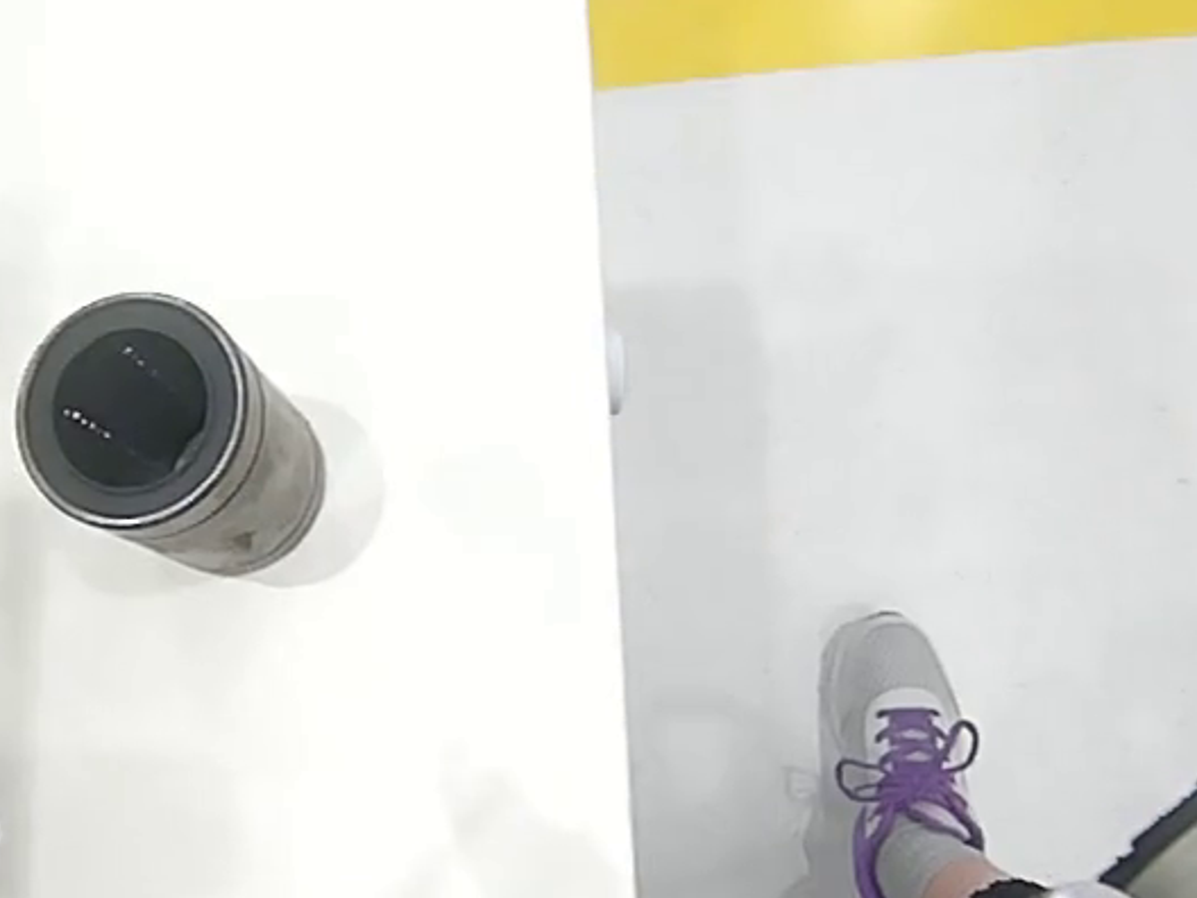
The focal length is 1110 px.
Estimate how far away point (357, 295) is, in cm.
30.8
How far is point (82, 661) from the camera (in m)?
0.296
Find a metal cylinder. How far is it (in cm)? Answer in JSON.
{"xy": [153, 429], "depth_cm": 25.3}
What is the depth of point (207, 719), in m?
0.290
